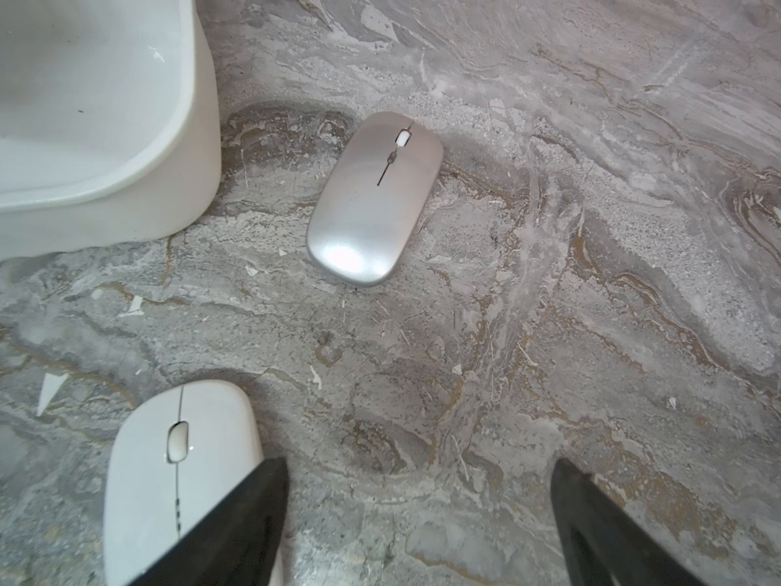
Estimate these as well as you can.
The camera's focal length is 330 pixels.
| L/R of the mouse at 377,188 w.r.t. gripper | left |
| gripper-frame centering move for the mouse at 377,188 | left: 0.026 metres, up: 0.052 metres |
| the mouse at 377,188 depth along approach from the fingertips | 0.131 metres |
